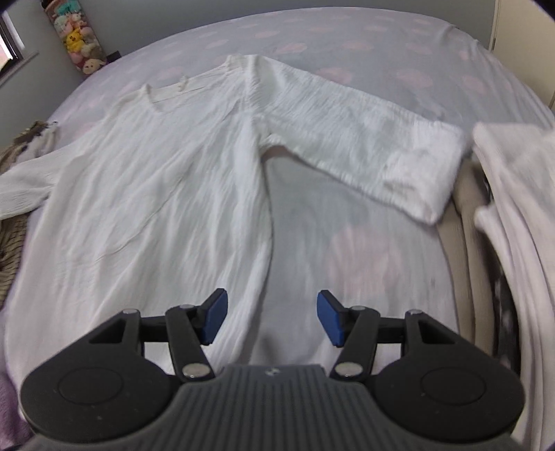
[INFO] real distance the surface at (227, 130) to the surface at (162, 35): 184.6cm.
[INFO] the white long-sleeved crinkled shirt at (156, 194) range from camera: 30.4cm.
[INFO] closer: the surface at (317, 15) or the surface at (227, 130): The surface at (227, 130).
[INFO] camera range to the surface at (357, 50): 44.0cm.
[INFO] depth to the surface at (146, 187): 31.6cm.
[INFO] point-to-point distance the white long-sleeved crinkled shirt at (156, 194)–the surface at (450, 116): 43.3cm.
